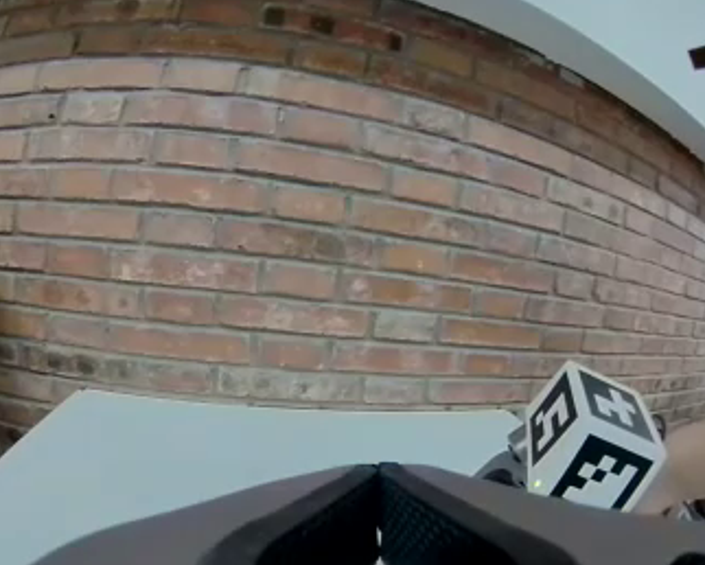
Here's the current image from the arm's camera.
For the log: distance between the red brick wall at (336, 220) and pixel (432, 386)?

The Euclidean distance from the red brick wall at (336, 220) to pixel (432, 386) measures 34.4 centimeters.

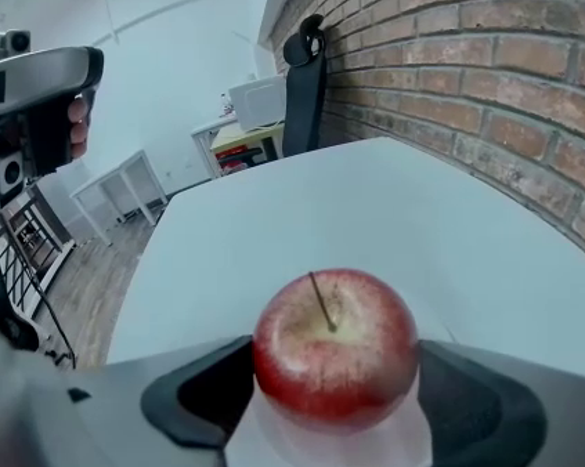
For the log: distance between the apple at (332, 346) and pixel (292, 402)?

The Euclidean distance from the apple at (332, 346) to pixel (292, 402) measures 2.7 centimeters.

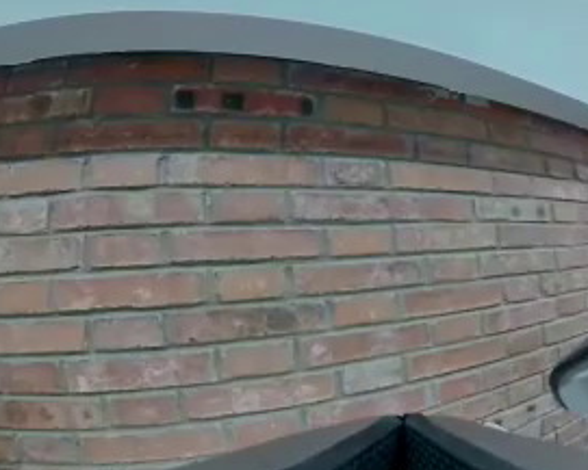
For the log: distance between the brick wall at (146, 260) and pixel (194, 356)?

The Euclidean distance from the brick wall at (146, 260) to pixel (194, 356) measures 15.6 centimeters.

